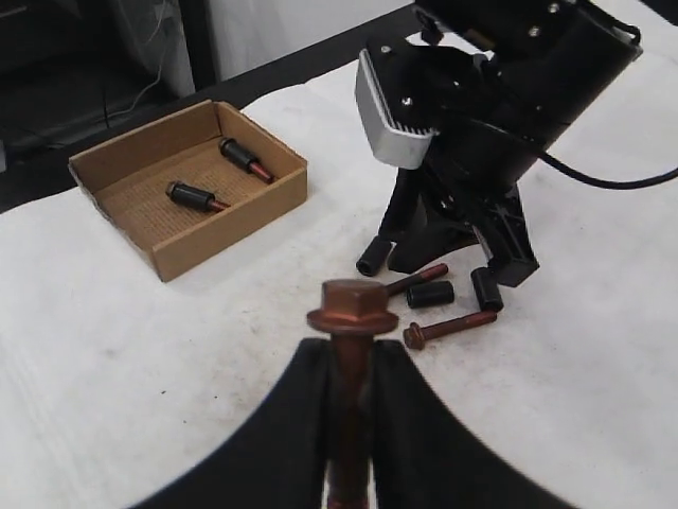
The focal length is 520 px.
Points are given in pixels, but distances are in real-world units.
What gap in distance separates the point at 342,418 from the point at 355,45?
2.215 feet

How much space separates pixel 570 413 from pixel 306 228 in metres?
0.25

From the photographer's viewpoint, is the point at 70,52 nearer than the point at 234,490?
No

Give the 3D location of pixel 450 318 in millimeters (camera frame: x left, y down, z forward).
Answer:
(-84, 66, 399)

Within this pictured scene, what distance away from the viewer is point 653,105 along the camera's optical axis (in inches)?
24.12

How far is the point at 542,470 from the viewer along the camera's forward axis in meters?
0.32

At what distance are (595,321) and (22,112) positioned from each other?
76.03 inches

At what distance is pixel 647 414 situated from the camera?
13.62 inches

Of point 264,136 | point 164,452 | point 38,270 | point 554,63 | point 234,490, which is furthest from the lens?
point 264,136

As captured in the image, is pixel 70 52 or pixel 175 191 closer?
pixel 175 191

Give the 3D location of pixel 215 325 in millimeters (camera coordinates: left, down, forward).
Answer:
(94, 70, 394)

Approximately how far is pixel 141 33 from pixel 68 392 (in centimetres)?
165.2

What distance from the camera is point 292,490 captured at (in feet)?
0.21

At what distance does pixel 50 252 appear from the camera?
444 mm

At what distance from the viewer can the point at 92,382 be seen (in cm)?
36.1

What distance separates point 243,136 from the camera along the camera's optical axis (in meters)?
0.53

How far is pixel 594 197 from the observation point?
49.8 centimetres
